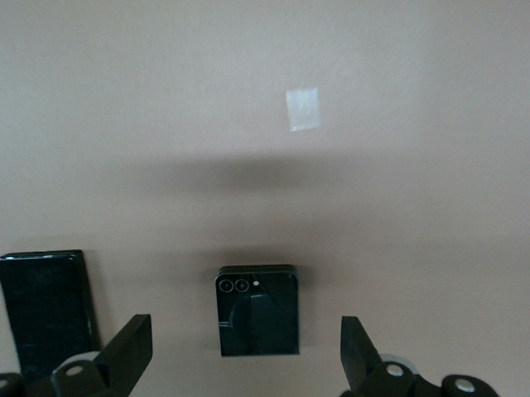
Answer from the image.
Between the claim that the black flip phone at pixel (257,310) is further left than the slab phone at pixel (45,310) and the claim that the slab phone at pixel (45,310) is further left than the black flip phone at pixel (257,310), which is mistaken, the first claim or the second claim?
the first claim
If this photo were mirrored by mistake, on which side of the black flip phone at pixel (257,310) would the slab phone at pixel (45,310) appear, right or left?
right
